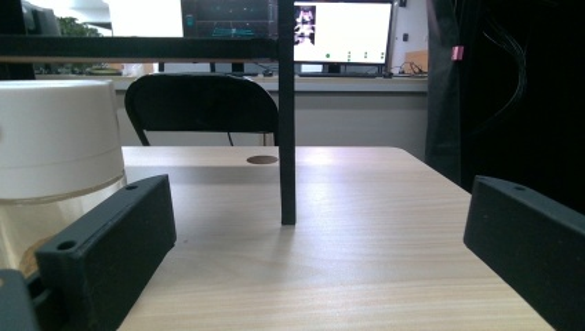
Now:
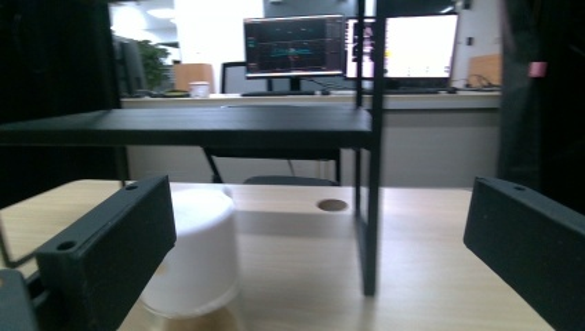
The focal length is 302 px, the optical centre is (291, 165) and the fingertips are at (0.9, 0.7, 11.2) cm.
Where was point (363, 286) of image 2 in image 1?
[284, 216]
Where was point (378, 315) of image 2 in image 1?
[294, 238]
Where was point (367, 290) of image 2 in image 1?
[285, 220]
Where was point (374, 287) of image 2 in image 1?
[294, 218]
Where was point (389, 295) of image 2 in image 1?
[309, 223]
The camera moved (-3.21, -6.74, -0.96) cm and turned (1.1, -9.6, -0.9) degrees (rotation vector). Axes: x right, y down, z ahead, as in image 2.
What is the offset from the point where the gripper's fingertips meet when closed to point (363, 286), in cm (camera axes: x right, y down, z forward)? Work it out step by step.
Same point in image 1: (284, 216)
Lens distortion: small
With the camera's turn undone = (284, 216) rotated by (-1.1, 9.6, 0.9) degrees = (334, 223)
Disparity in y = 223 - 286 = -63 px
Pixels from centre = 223 - 165 = 58 px
Depth = (focal length * move down - pixels from centre * move ahead) / disparity = (302 * (-6.74) - 58 * (-0.96)) / (-63) = (-2035.48 - (-55.68)) / (-63) = -1979.8 / (-63) = 31.4 cm
Right of the camera ≈ 7.6 cm
Down from the camera ≈ 12.7 cm
Offset = (right, down, depth) - fingertips = (7.6, 12.7, 31.4) - (0.9, 0.7, 11.2) = (6.7, 12.0, 20.2) cm
If I closed now, would that point be between the fingertips? no
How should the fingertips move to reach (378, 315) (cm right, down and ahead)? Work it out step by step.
Same point in image 1: (294, 238)
Lens distortion: small
With the camera's turn undone = (294, 238) rotated by (-1.1, 9.6, 0.9) degrees = (344, 246)
Disparity in y = 246 - 315 = -69 px
Pixels from centre = 246 - 165 = 81 px
Depth = (focal length * move down - pixels from centre * move ahead) / disparity = (302 * (-6.74) - 81 * (-0.96)) / (-69) = (-2035.48 - (-77.76)) / (-69) = -1957.72 / (-69) = 28.4 cm
Right of the camera ≈ 8.3 cm
Down from the camera ≈ 14.3 cm
Offset = (right, down, depth) - fingertips = (8.3, 14.3, 28.4) - (0.9, 0.7, 11.2) = (7.4, 13.6, 17.2) cm
If I closed now, would that point be between the fingertips? no
